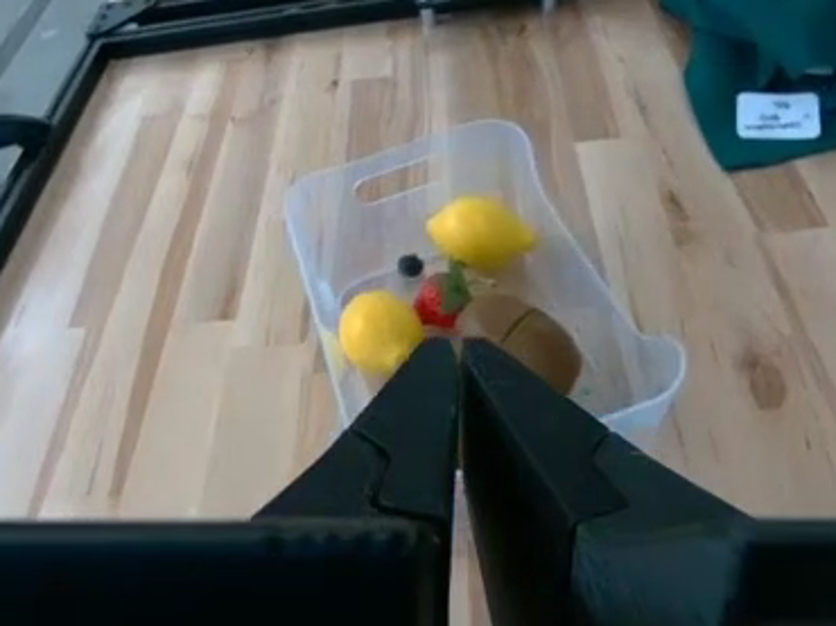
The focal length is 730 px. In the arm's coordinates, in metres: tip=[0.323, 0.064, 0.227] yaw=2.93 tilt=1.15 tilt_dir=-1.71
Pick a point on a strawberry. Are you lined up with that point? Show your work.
Strawberry: pixel (443, 294)
Going straight down, the gripper lands: below the picture
Offset right in the picture ≈ -0.021 m
Offset up in the picture ≈ 0.189 m
Picture right, in the arm's axes = (cos(yaw), sin(yaw)) = (cos(2.93), sin(2.93)) = (-0.978, 0.210)
Picture up, in the arm's axes = (-sin(yaw), cos(yaw)) = (-0.210, -0.978)
Move = offset right × picture right + offset up × picture up = -0.021 × (-0.978, 0.210) + 0.189 × (-0.210, -0.978) = (-0.019, -0.189) m
Target = tip + move = (0.323, 0.064) + (-0.019, -0.189) = (0.304, -0.125) m
Distance to move = √((-0.019)² + (-0.189)²) = 0.190 m
Lined up (within 0.02 m)? 0.190 ≥ 0.02, so no
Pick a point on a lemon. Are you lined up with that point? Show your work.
Lemon: pixel (477, 231)
Going straight down, the gripper lands: below the picture
Offset right in the picture ≈ 0.000 m
Offset up in the picture ≈ 0.230 m
Picture right, in the arm's axes = (cos(yaw), sin(yaw)) = (cos(2.93), sin(2.93)) = (-0.978, 0.210)
Picture up, in the arm's axes = (-sin(yaw), cos(yaw)) = (-0.210, -0.978)
Move = offset right × picture right + offset up × picture up = 0.000 × (-0.978, 0.210) + 0.230 × (-0.210, -0.978) = (-0.048, -0.225) m
Target = tip + move = (0.323, 0.064) + (-0.048, -0.225) = (0.275, -0.161) m
Distance to move = √((-0.048)² + (-0.225)²) = 0.230 m
Lined up (within 0.02 m)? 0.230 ≥ 0.02, so no
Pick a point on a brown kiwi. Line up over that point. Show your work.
Brown kiwi: pixel (498, 319)
Going straight down, the gripper lands: below the picture
Offset right in the picture ≈ 0.004 m
Offset up in the picture ≈ 0.161 m
Picture right, in the arm's axes = (cos(yaw), sin(yaw)) = (cos(2.93), sin(2.93)) = (-0.978, 0.210)
Picture up, in the arm's axes = (-sin(yaw), cos(yaw)) = (-0.210, -0.978)
Move = offset right × picture right + offset up × picture up = 0.004 × (-0.978, 0.210) + 0.161 × (-0.210, -0.978) = (-0.038, -0.157) m
Target = tip + move = (0.323, 0.064) + (-0.038, -0.157) = (0.285, -0.093) m
Distance to move = √((-0.038)² + (-0.157)²) = 0.162 m
Lined up before moving (within 0.02 m)? 0.162 ≥ 0.02, so no
